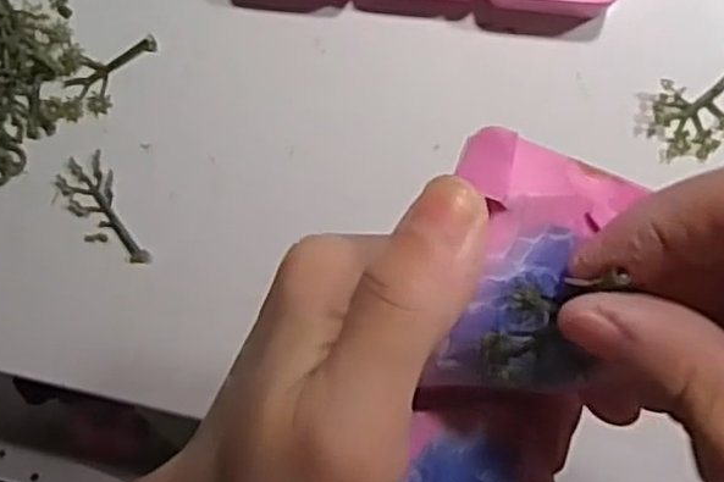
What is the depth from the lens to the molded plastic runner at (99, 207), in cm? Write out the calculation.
Edge pixels: (95, 150), (146, 264)
True span parallel to the image plane ≈ 5.0 cm
Span in pixels = √((146 − 95)² + (264 − 150)²) = 125 px
Focal length ≈ 800 px
Distance = focal length × true span ÷ span in pixels = 800 × 5.0 ÷ 125 = 32.0 cm
